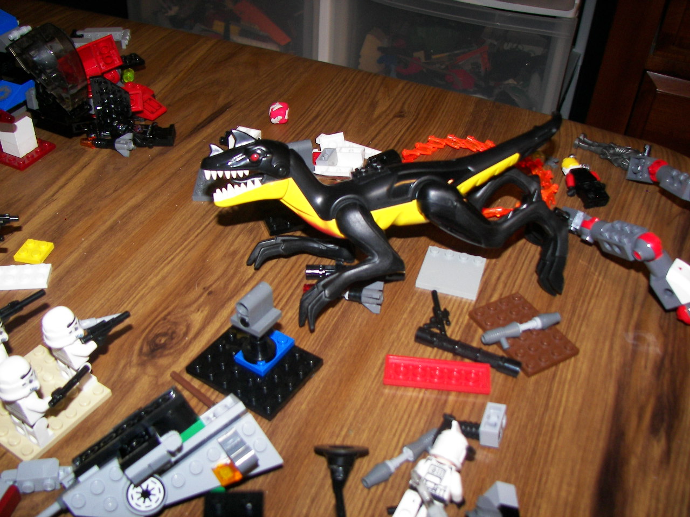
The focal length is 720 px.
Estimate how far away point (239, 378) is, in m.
0.325
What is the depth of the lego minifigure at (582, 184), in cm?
45.7
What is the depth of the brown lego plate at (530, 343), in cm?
35.6
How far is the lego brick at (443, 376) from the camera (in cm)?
32.7
